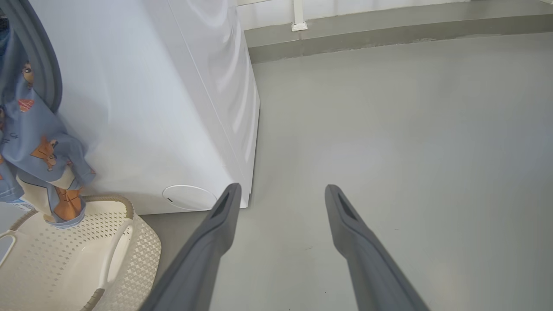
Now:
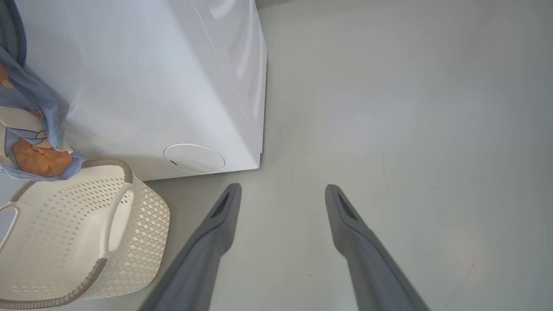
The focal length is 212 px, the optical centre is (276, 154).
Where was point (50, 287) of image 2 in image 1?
out of view
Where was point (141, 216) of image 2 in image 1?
[136, 249]
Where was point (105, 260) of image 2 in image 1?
[103, 290]
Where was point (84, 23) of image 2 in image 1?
[118, 94]
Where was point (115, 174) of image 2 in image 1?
[114, 209]
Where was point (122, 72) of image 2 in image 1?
[140, 128]
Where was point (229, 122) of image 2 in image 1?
[224, 168]
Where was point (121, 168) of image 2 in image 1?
[123, 205]
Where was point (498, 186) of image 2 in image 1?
[453, 230]
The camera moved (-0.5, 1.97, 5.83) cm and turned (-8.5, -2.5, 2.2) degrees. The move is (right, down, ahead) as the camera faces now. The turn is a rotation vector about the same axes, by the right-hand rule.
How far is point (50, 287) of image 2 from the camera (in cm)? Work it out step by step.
Match in image 1: out of view, so can't triangulate
Depth ≈ 38.2 cm
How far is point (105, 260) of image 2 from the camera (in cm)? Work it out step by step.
Match in image 1: (103, 290)
Lens distortion: too large to triangulate
Depth ≈ 25.8 cm
